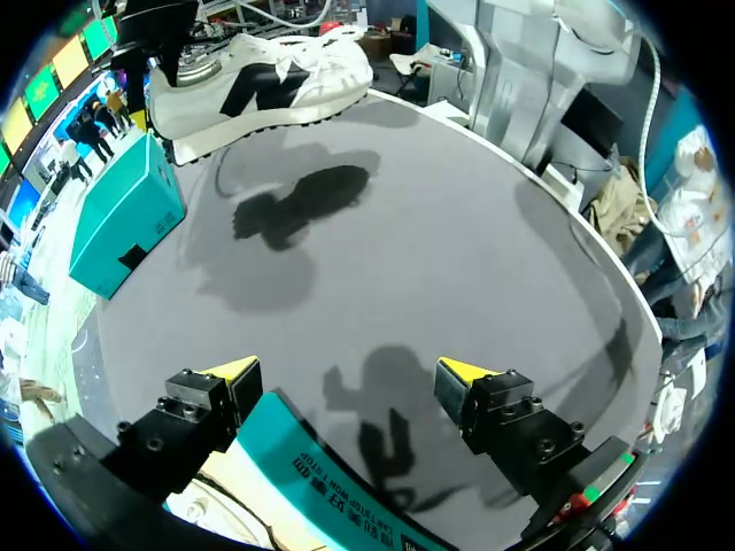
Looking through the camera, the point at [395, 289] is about 31.8 centimetres away.
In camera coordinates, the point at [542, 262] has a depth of 32.3 centimetres.
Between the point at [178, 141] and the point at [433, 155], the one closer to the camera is the point at [178, 141].
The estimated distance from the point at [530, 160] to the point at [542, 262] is 62.4 centimetres.
